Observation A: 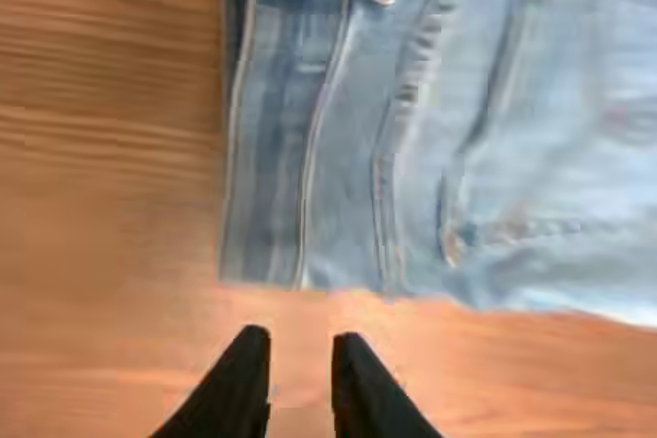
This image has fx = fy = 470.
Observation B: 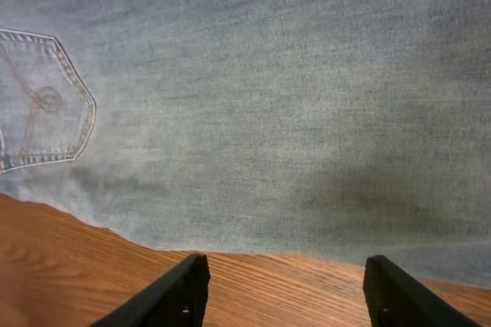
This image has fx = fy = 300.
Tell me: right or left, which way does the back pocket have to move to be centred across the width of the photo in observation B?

Right.

